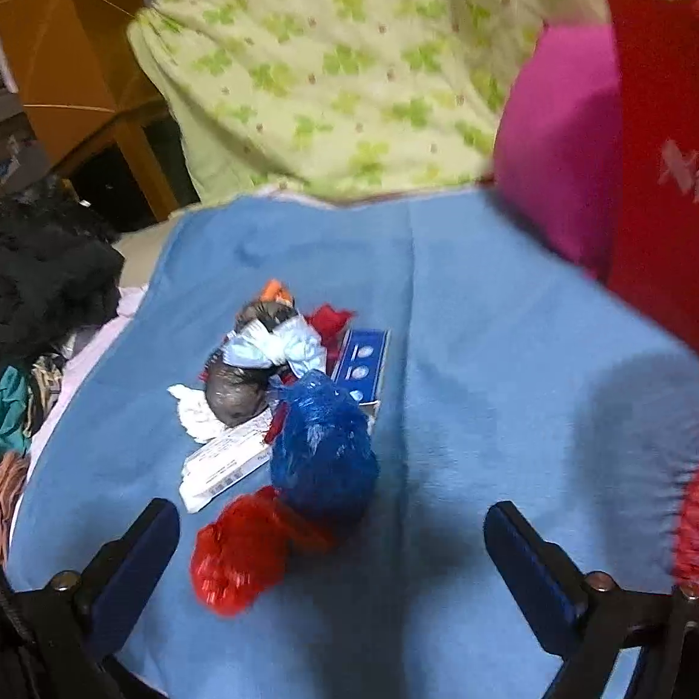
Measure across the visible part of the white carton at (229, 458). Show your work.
True size ≈ 4.1 cm
Endpoints: (215, 438), (243, 478)
Size in the image = sqrt((243 - 215)^2 + (478 - 438)^2) = 49 px
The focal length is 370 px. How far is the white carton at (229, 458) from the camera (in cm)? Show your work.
Depth = focal length * true size / size in the image = 370 * 4.1 / 49 = 31.0 cm
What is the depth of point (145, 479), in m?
0.330
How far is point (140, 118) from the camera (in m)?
0.729
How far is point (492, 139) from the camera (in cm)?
62.7
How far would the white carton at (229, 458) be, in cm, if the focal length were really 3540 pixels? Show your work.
Depth = focal length * true size / size in the image = 3540 * 4.1 / 49 = 296.2 cm
